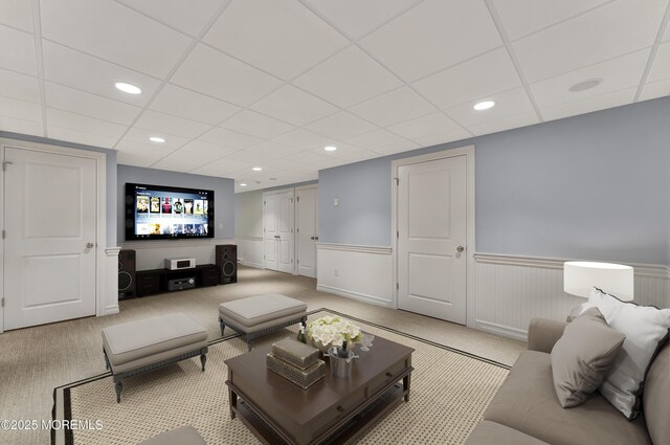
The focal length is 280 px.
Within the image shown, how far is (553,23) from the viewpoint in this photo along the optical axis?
160 cm

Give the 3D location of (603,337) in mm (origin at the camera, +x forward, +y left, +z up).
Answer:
(1337, -1260, -540)

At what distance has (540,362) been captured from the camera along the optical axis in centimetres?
176

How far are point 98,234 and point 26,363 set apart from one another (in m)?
1.93

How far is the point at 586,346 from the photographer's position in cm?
137

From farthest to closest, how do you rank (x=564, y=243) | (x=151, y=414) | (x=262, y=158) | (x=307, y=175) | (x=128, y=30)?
(x=307, y=175)
(x=262, y=158)
(x=564, y=243)
(x=151, y=414)
(x=128, y=30)

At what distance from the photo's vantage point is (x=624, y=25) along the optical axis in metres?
1.62

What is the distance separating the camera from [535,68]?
2061mm

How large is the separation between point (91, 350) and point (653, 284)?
5.51 meters

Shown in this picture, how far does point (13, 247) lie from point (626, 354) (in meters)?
5.84

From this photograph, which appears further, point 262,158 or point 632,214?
point 262,158

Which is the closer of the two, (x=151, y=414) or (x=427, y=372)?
(x=151, y=414)

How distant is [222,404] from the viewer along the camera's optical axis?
2.11m

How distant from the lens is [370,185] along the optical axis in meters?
4.89

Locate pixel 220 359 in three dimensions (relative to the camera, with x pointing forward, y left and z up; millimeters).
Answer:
(2828, 1138, -1361)

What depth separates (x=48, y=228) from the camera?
3.76 meters

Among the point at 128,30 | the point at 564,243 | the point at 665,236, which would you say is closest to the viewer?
the point at 128,30

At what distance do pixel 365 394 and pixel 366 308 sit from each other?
281 centimetres

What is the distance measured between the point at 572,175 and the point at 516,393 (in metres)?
2.57

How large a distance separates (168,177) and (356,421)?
581 centimetres

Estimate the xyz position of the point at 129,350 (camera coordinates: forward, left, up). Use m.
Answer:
(2.17, 1.57, -0.97)

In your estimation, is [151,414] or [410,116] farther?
[410,116]

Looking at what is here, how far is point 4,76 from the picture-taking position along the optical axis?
6.89ft
